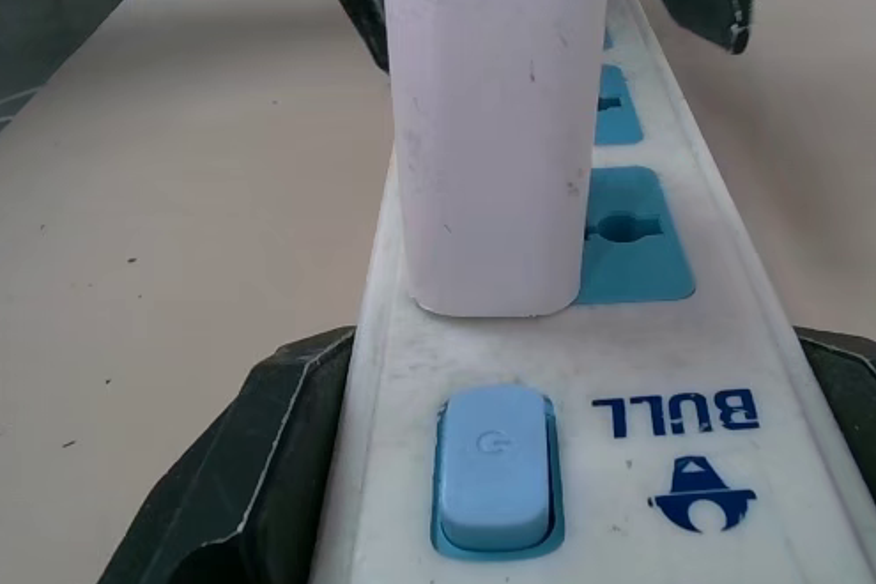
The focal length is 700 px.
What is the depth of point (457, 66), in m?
0.071
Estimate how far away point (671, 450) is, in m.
0.076
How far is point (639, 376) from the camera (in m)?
0.083
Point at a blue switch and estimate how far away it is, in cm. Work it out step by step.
Pixel: (492, 450)
Endpoints: (493, 386), (493, 551)
Span in pixels = 551 - 386 = 165 px
Actual span: about 1.7 cm
Depth = focal length * actual span / span in pixels = 700 * 1.7 / 165 = 7.2 cm
